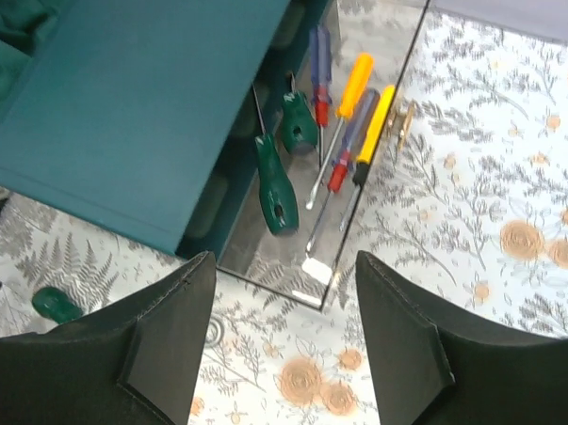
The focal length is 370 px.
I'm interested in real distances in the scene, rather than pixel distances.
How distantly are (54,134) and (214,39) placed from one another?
165mm

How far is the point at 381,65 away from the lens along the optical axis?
457 millimetres

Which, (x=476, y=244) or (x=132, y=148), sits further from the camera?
(x=476, y=244)

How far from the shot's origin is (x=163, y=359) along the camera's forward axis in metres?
0.09

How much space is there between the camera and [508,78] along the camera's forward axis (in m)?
0.42

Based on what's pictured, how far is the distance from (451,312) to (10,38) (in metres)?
0.64

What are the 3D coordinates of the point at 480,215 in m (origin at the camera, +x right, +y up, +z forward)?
(0.205, -0.003, 0.381)

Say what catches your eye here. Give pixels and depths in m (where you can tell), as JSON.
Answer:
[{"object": "clear box", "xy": [312, 264]}, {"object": "big teal box", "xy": [138, 105], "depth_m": 0.316}]

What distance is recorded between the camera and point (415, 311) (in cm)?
8.5

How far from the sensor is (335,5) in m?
0.42

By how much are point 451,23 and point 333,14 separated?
0.510ft

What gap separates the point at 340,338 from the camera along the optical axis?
0.38 meters

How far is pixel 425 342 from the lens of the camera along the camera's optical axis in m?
0.07

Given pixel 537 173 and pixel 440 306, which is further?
pixel 537 173

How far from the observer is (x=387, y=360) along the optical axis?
0.10 meters

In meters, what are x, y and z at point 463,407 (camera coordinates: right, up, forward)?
(0.030, -0.033, 0.061)

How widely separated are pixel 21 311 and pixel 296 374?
1.186 ft
